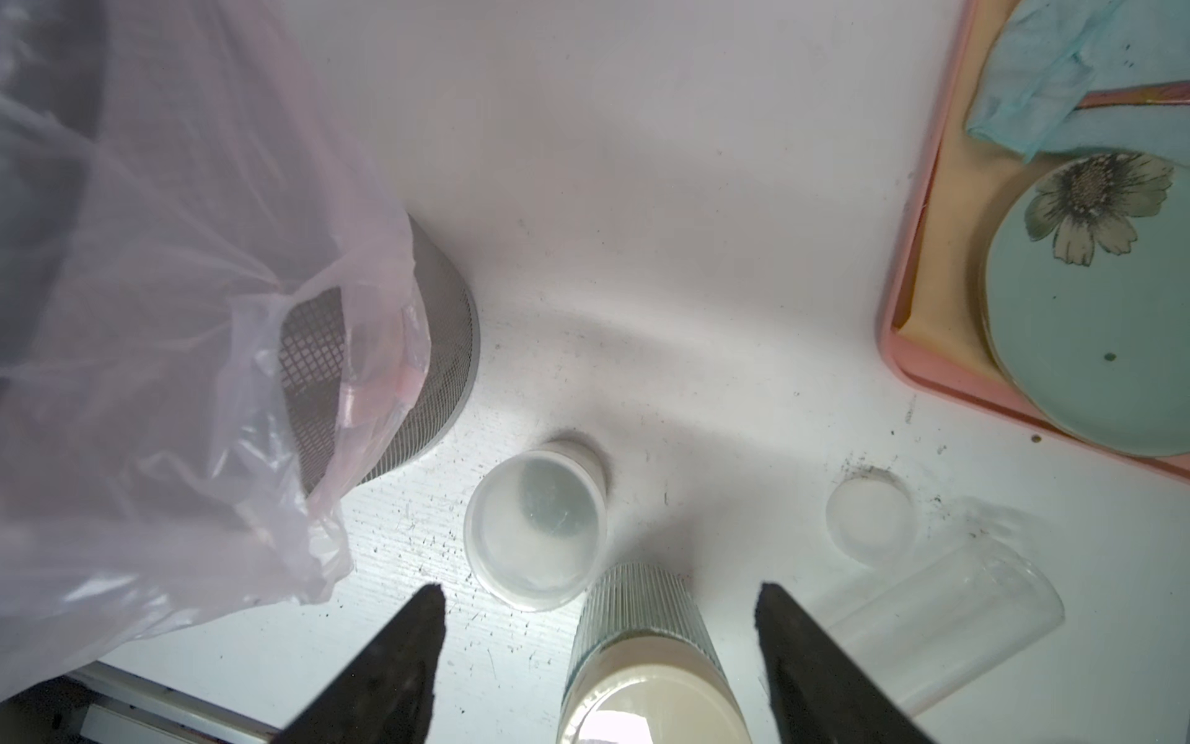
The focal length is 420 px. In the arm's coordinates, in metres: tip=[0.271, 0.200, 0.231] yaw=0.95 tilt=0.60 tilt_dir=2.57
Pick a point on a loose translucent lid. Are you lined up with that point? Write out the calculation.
Loose translucent lid: at (869, 526)
Spot straight below the gripper: (609, 484)
Offset right in the image: about 0.189 m
Offset up in the image: about -0.025 m
Image right, in the arm's axes = (cos(yaw), sin(yaw)) = (cos(0.95), sin(0.95)) = (0.582, 0.813)
Image up, in the arm's axes = (-sin(yaw), cos(yaw)) = (-0.813, 0.582)
Move = offset right * image right + offset up * image up = 0.189 * (0.582, 0.813) + (-0.025) * (-0.813, 0.582) = (0.130, 0.139) m
Goal = tip + move = (0.271, 0.200) + (0.130, 0.139) = (0.401, 0.339) m
Distance to move = sqrt(0.130^2 + 0.139^2) = 0.190 m
Lined up (within 0.02 m)? 0.190 >= 0.02, so no
